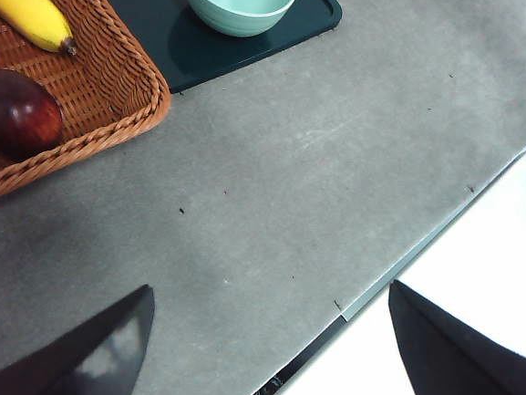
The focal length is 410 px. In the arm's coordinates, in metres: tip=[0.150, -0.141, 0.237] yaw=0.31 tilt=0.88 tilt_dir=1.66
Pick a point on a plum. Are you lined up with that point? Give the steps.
Plum: pixel (15, 113)
Spot straight below the gripper: (201, 369)
Error right in the image ≈ -0.144 m
Error up in the image ≈ 0.149 m
Image right, in the arm's axes = (cos(yaw), sin(yaw)) = (cos(0.31), sin(0.31)) = (0.952, 0.305)
Image up, in the arm's axes = (-sin(yaw), cos(yaw)) = (-0.305, 0.952)
Move = error right * image right + error up * image up = -0.144 * (0.952, 0.305) + 0.149 * (-0.305, 0.952) = (-0.183, 0.098) m
Goal = tip + move = (0.150, -0.141) + (-0.183, 0.098) = (-0.033, -0.043) m
Distance to move = sqrt((-0.183)^2 + 0.098^2) = 0.208 m
Lined up (within 0.02 m)? 0.208 >= 0.02, so no
